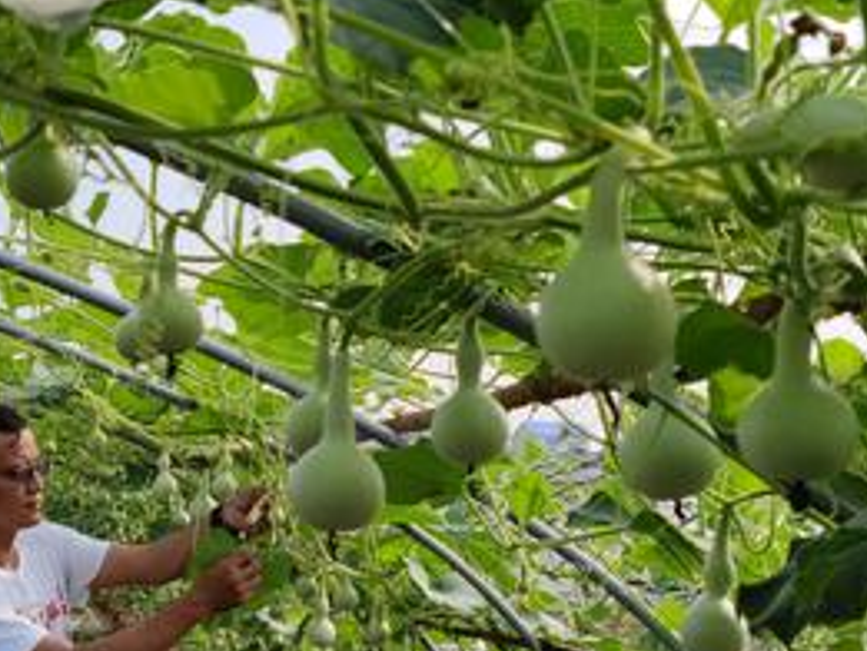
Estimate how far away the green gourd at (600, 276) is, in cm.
54.9
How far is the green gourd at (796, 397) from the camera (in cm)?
61.6
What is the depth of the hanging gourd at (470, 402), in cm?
83.3
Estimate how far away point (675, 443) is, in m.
0.741
